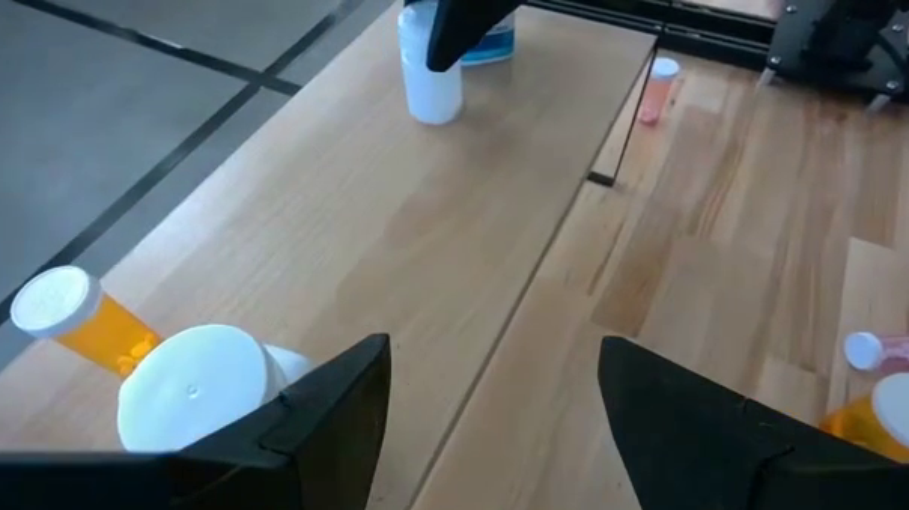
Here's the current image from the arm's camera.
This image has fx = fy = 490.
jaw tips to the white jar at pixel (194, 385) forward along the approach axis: 1.1 centimetres
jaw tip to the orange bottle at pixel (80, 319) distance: 15.3 centimetres
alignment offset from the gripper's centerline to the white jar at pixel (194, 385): 7.9 centimetres to the left; 1.5 centimetres down
